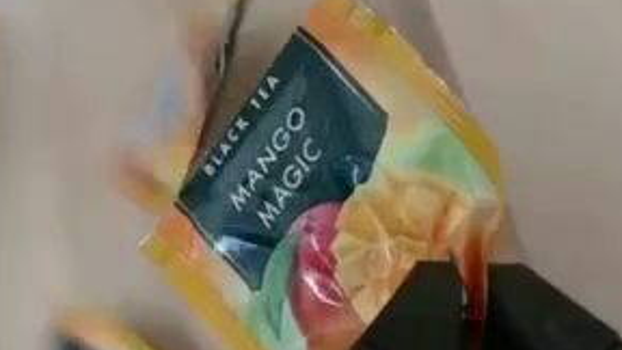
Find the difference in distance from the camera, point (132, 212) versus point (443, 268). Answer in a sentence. Point (132, 212) sits 12.8 centimetres further back.
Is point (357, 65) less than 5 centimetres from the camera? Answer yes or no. no
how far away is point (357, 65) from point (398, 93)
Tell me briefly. Approximately 1.1 centimetres.
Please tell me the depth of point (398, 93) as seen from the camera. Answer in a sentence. It's 12.4 centimetres away.
